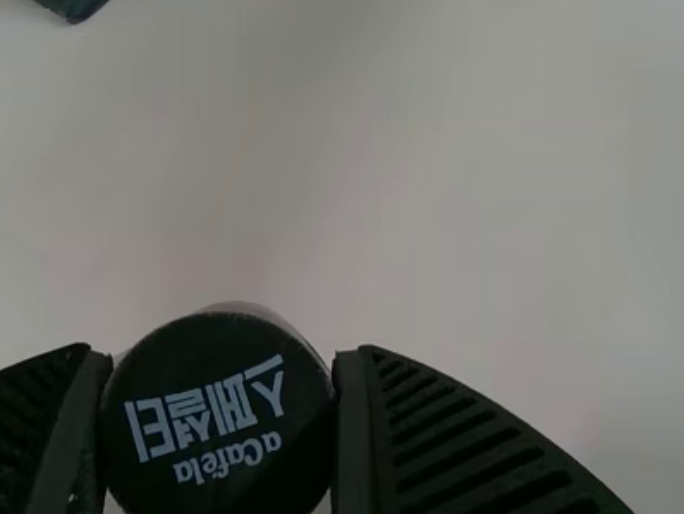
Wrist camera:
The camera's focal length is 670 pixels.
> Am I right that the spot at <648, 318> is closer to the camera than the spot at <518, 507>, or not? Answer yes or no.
No.
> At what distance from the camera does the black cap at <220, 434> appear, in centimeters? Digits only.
10.4
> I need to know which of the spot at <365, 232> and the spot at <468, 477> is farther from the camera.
spot at <365, 232>
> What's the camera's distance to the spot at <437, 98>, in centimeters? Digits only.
40.9
